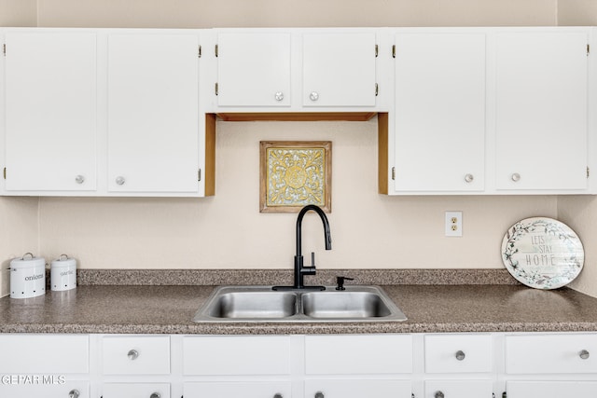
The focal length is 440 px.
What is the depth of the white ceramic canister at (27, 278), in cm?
189.8
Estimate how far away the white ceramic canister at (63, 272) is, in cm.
202.3
